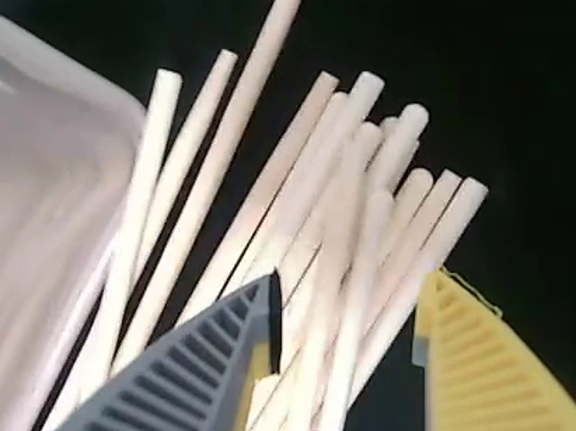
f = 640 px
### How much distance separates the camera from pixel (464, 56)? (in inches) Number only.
5.4

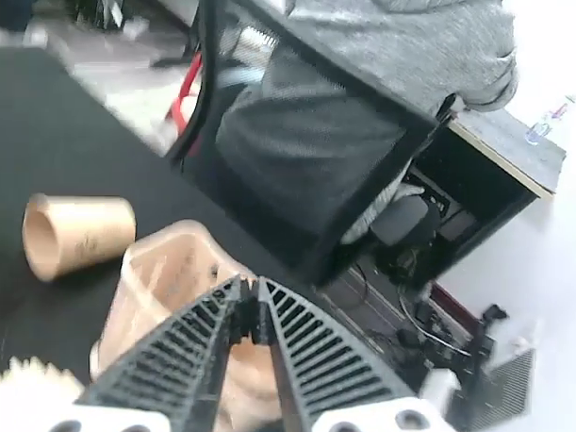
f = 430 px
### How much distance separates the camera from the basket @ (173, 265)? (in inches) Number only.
14.3

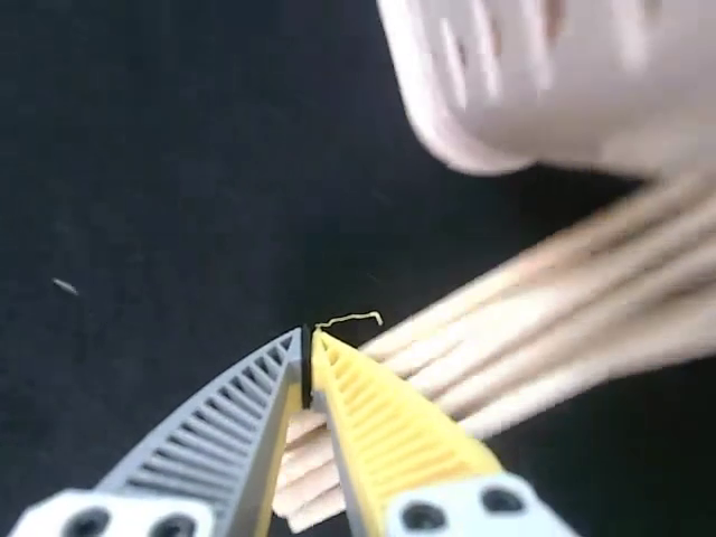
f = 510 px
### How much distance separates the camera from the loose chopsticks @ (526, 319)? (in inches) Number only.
4.8

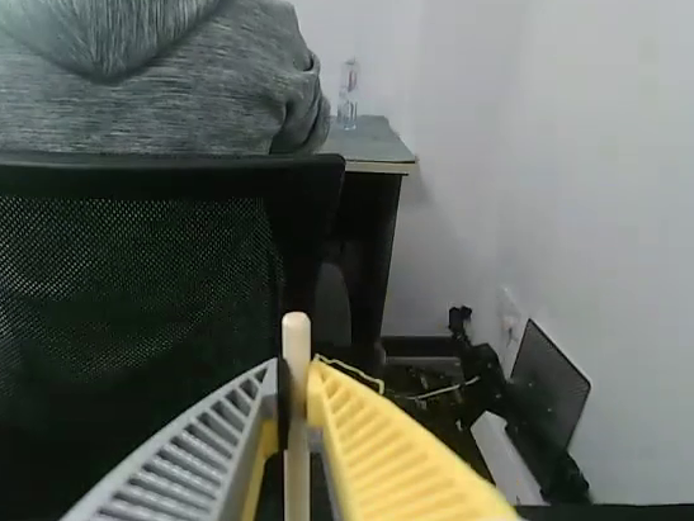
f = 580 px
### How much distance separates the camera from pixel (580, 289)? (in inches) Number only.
46.7

